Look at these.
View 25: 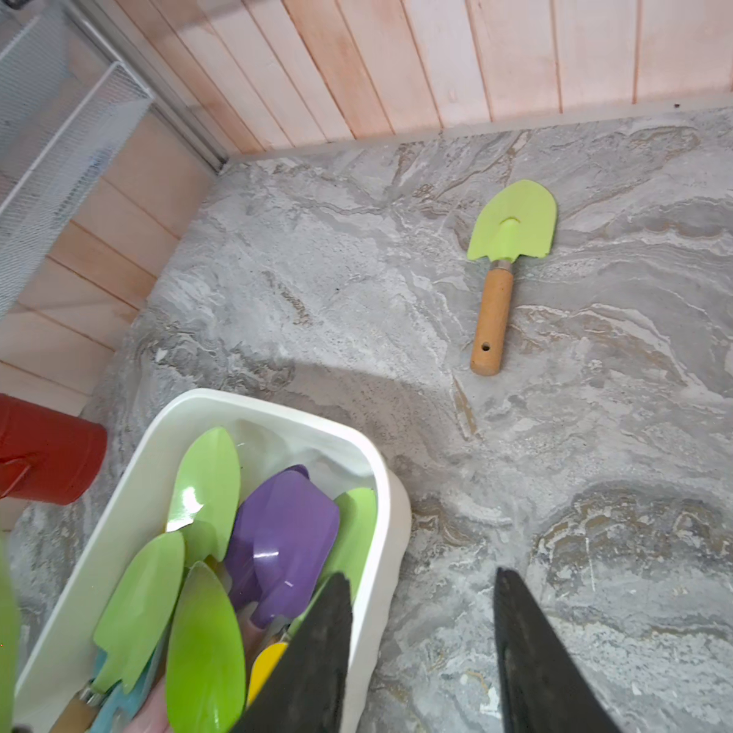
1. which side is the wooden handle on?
right
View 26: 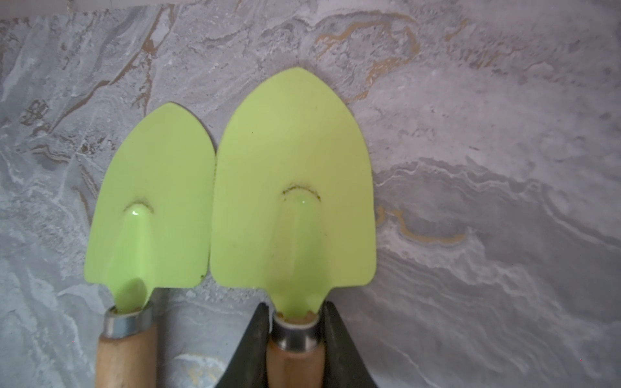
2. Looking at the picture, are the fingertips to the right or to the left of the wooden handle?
right
